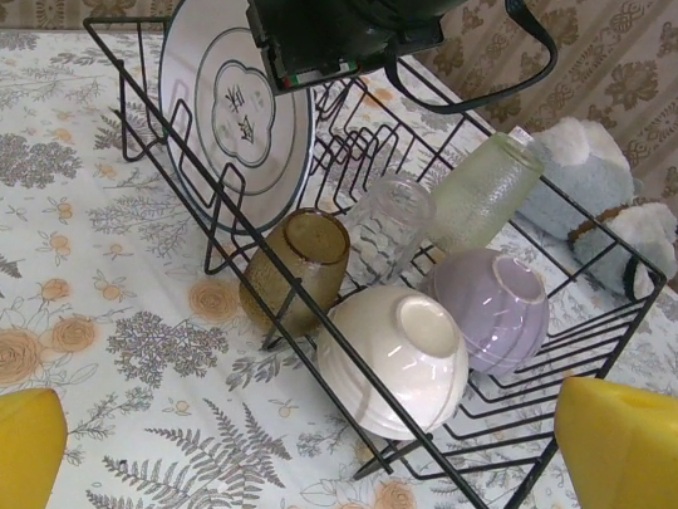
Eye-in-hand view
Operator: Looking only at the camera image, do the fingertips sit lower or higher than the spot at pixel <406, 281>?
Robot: In the camera image, the fingertips appear lower than the spot at pixel <406, 281>.
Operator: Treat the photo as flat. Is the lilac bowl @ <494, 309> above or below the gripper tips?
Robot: The lilac bowl @ <494, 309> appears above the gripper tips in the photo.
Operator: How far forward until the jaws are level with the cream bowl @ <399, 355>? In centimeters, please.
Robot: I'd say 17.6 cm.
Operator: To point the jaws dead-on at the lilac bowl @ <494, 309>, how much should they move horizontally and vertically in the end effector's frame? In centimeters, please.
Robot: Aligning the claw with the lilac bowl @ <494, 309> in the gripper's frame takes 14.6 cm to the right and 14.3 cm down.
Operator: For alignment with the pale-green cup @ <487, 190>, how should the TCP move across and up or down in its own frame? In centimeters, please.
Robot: Move the gripper 16.6 cm to the right and 8.7 cm down.
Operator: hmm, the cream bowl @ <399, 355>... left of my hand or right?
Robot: Right, no doubt.
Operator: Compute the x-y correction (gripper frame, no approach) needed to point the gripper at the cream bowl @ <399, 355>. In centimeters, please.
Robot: In the gripper's own frame, pointing the fingers straight at the cream bowl @ <399, 355> calls for a shift of 6.3 cm to the right and 13.7 cm down.
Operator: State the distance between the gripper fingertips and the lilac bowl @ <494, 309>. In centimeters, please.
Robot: 31.1 cm away.
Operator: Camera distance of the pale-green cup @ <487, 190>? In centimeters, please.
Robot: I'd estimate 43.3 cm.
